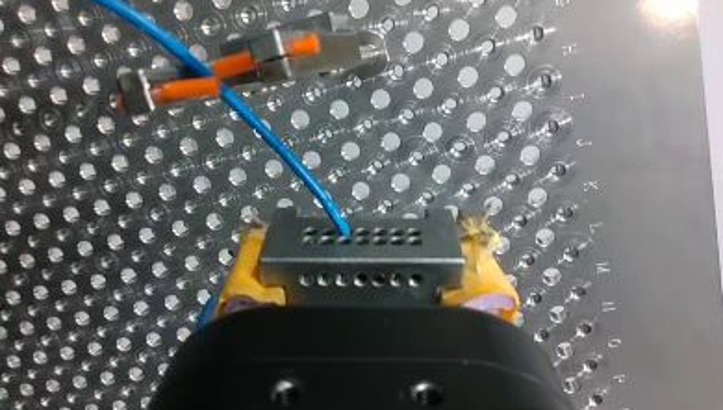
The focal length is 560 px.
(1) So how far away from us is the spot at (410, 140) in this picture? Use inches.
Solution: 11.2
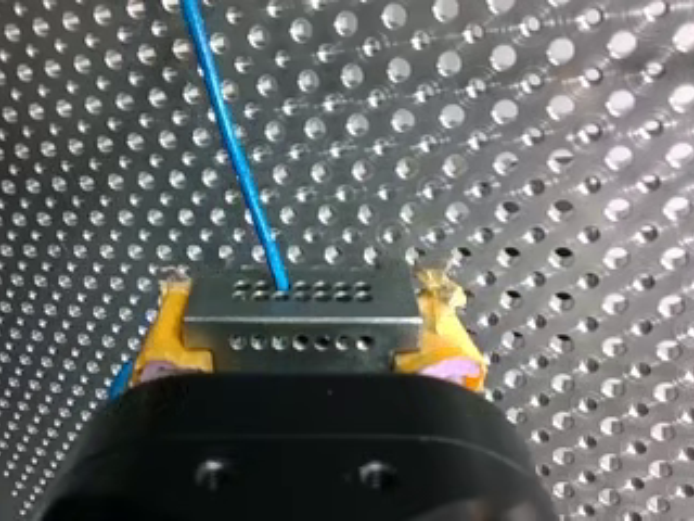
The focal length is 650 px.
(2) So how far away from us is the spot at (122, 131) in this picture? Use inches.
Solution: 13.5
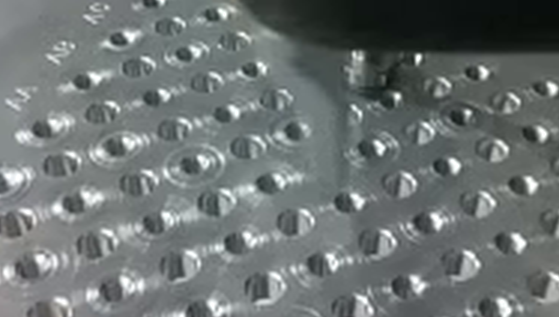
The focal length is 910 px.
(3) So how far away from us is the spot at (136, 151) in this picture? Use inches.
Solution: 9.3
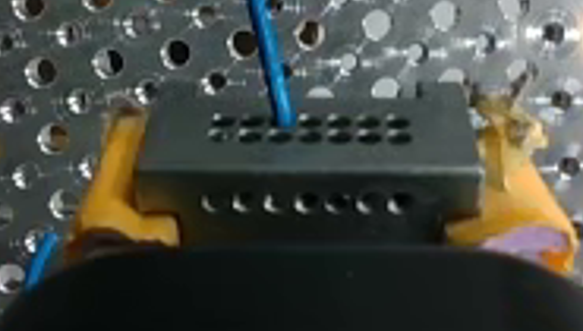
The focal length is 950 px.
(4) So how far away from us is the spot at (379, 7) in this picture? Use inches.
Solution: 11.5
